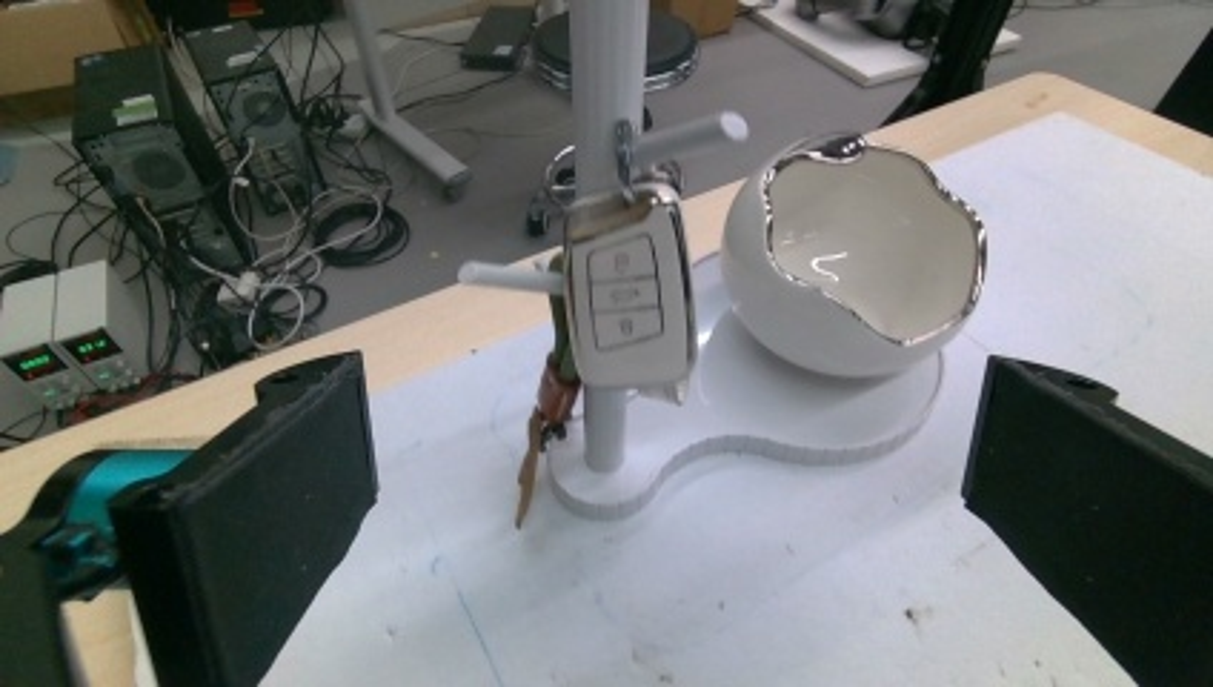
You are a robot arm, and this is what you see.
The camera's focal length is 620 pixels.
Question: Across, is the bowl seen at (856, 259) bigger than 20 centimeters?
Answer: no

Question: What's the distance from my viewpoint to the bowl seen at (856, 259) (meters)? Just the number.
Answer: 0.371

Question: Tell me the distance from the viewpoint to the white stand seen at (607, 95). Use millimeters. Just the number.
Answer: 163

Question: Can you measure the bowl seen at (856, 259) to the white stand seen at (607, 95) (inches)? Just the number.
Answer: 10.1

